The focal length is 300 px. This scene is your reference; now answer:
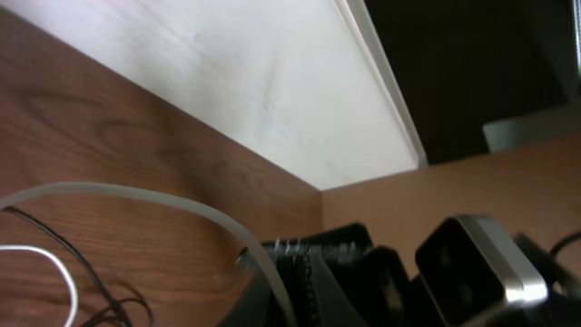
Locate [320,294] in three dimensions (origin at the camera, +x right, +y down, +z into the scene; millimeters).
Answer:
(6, 29, 66)

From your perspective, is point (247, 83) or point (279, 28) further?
point (247, 83)

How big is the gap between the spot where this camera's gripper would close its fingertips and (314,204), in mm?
958

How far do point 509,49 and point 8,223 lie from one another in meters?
0.903

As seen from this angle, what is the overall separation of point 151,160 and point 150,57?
16.5cm

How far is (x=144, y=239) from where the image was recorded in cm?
45.3

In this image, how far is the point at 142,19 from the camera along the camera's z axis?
1.267 feet

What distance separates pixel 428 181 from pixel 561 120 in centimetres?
37.0

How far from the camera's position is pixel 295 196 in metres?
0.929

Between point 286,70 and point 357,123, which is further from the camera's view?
point 357,123

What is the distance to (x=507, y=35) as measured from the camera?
2.004ft

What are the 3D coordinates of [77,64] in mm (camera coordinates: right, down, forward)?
(-312, -145, 423)

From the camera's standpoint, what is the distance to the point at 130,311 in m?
0.409

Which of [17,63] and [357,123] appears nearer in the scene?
[17,63]

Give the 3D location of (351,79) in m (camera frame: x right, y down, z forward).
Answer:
(0.105, -0.150, 0.524)

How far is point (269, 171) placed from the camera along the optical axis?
2.707 feet

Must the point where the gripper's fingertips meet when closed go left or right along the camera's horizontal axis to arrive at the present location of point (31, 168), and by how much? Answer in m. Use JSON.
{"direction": "left", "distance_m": 0.310}

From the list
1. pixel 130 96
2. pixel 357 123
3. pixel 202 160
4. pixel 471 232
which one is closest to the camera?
pixel 471 232

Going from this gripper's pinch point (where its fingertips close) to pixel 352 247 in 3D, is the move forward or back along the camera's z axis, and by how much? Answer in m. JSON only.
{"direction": "forward", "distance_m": 0.088}

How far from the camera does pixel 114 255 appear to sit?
1.340 ft

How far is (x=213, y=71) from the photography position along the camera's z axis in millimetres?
484

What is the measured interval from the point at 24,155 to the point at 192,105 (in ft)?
0.912

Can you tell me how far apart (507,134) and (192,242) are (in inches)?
35.08

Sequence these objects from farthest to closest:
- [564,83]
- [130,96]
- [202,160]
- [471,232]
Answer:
1. [564,83]
2. [202,160]
3. [130,96]
4. [471,232]

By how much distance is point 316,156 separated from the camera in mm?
828

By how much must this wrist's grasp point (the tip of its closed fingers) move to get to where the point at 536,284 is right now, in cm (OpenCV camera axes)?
(10.2, 1.6, 2.5)

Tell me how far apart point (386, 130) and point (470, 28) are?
0.264m
